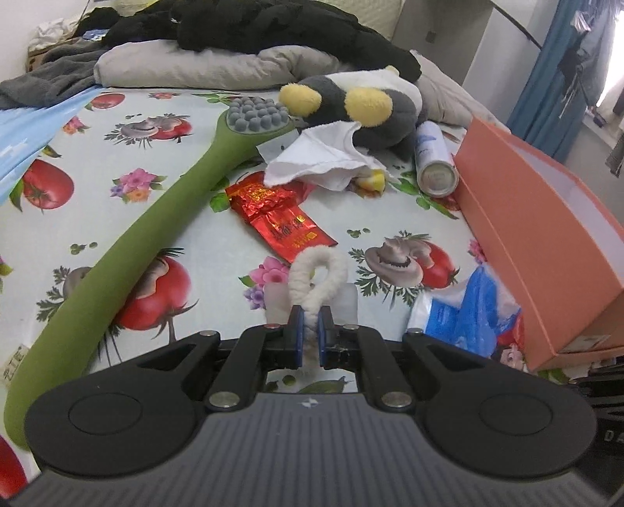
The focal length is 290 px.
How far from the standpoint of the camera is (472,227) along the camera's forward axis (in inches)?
13.36

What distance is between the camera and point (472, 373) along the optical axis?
0.06 meters

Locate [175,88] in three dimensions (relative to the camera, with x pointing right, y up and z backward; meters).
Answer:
(-0.262, 0.303, -0.459)

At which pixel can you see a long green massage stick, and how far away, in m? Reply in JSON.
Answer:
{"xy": [129, 249], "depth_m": 0.172}

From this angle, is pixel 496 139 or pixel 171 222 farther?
pixel 496 139

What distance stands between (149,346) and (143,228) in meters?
0.09

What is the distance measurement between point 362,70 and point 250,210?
477mm

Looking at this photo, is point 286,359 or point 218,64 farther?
point 218,64

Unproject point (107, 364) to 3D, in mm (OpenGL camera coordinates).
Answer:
(-123, -72, -134)

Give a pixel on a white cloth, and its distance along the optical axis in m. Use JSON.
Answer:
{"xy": [323, 155], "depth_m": 0.305}

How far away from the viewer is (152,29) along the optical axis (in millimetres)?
497

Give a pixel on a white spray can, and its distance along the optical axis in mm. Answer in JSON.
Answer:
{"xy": [433, 155], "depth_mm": 359}

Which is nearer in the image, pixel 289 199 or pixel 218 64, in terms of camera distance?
pixel 289 199

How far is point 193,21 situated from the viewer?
43.8cm

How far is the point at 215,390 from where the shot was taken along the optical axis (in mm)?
61

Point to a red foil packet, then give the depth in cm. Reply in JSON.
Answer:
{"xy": [281, 218], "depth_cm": 25.6}

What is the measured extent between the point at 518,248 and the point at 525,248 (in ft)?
0.04

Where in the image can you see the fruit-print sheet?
(129,218)

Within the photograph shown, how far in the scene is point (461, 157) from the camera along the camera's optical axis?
39.0 cm

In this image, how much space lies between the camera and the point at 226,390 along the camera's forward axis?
0.06 meters

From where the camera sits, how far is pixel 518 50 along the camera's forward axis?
4.545 ft

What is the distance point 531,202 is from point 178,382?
0.33 m

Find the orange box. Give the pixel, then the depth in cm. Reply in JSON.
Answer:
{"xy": [538, 233], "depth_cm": 22.4}
